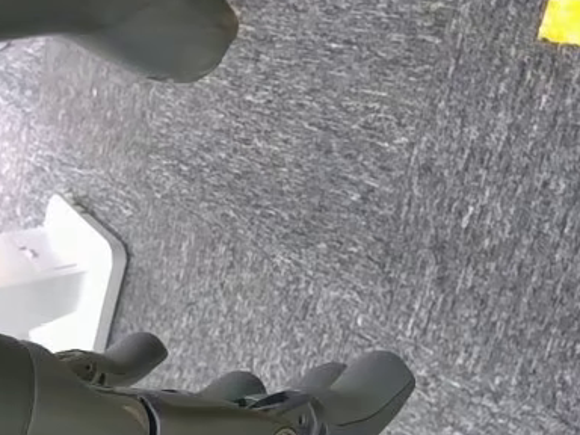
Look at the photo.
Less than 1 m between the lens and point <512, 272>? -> yes
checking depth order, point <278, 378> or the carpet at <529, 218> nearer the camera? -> carpet at <529, 218>
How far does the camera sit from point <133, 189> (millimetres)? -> 1020
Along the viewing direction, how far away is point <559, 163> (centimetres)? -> 57.0
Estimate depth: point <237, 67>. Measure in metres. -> 0.856
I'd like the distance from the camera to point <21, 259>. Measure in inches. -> 40.4
